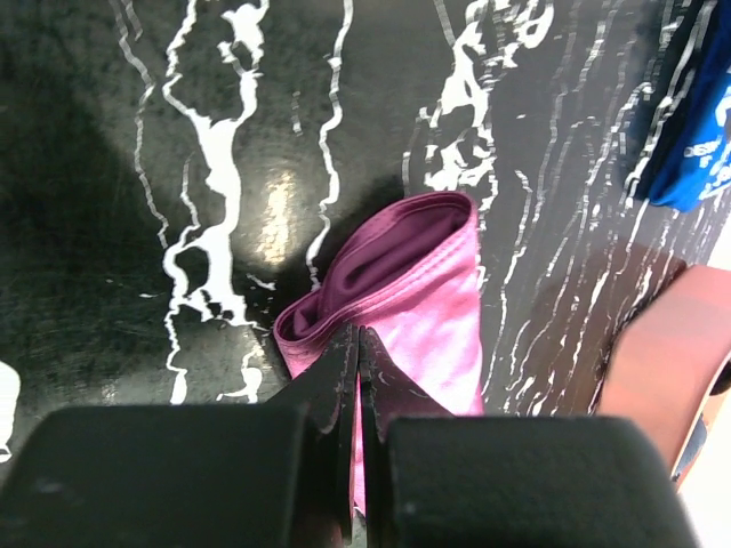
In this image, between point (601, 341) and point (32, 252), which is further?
point (601, 341)

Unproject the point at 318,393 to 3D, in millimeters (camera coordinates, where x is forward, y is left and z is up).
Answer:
(89, 10, -23)

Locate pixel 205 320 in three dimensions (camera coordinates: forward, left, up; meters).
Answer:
(0.135, 0.049, -0.013)

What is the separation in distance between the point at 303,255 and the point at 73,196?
6.8 cm

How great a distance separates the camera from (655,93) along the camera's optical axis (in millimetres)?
293

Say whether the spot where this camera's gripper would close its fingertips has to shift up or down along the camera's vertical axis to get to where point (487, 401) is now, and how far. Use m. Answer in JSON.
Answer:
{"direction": "down", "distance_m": 0.061}

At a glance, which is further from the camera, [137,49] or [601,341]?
[601,341]

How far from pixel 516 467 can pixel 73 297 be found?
4.46 inches

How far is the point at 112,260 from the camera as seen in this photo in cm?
11.2

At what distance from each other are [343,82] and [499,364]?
20.7 centimetres

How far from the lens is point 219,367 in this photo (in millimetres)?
144

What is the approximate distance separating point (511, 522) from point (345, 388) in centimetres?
6.4

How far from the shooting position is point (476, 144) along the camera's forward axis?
190mm

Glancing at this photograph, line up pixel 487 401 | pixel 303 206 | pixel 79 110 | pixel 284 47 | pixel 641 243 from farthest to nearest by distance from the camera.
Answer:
pixel 641 243
pixel 487 401
pixel 303 206
pixel 284 47
pixel 79 110

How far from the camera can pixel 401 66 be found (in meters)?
0.15

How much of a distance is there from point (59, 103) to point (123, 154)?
16mm

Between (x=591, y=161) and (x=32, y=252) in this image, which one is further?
(x=591, y=161)

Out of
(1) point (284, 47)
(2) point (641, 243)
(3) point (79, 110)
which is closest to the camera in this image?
(3) point (79, 110)

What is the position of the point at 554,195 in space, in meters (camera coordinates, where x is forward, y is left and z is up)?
(0.252, -0.106, 0.047)

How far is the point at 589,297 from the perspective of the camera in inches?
13.72

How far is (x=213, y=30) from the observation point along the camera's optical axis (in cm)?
10.8

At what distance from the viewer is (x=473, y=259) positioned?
169 millimetres

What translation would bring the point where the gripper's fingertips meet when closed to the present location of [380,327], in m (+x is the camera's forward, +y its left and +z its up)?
(0.007, -0.007, 0.002)

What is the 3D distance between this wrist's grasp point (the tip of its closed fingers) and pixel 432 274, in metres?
0.03

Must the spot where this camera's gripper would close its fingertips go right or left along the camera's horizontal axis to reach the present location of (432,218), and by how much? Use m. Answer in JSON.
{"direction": "right", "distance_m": 0.026}

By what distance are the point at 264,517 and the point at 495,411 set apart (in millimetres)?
298

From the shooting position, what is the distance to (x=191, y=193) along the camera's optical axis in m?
0.12
